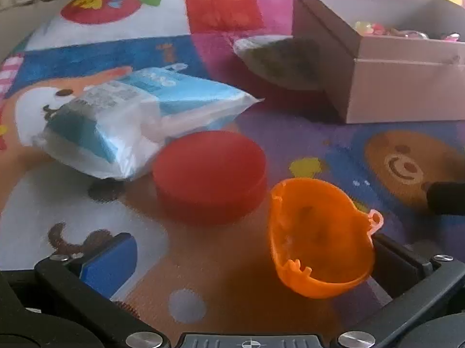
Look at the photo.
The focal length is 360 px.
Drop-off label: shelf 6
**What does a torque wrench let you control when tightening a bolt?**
It lets you control how much turning force is applied to the bolt.

**Does the blue-white tissue pack near (138, 115) or the orange plastic shell near (318, 238) sit farther from the camera?**
The blue-white tissue pack

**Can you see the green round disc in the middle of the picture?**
There is a round disc in the middle, but it is red, not green.

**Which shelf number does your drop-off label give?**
The label gives shelf 6.

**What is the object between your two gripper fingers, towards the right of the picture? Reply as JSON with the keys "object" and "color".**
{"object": "hollow plastic shell", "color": "orange"}

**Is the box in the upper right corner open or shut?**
Open

**Determine the physical width of the red round lid near (209, 168). (in millimeters)**
About 60 millimeters

